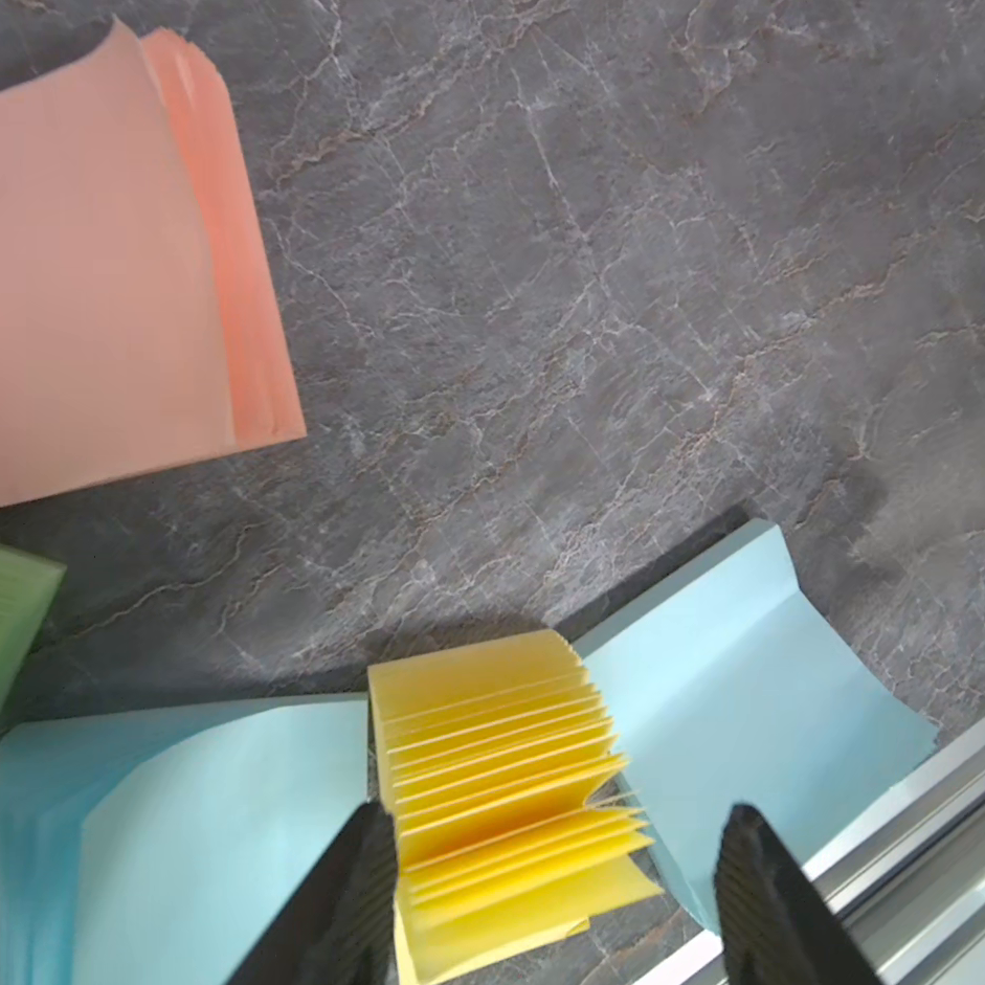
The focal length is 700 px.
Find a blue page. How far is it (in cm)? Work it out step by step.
Location: (748, 707)
Edges: (634, 794), (840, 637)
Size in the image = sqrt((840 - 634)**2 + (794 - 637)**2) = 259 px
Physical size ~ 7.6 cm
Distance from the camera = focal length * physical size / size in the image = 700 * 7.6 / 259 = 20.5 cm
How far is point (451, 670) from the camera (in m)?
0.175
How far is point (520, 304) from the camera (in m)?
0.198
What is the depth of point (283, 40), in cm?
17.7
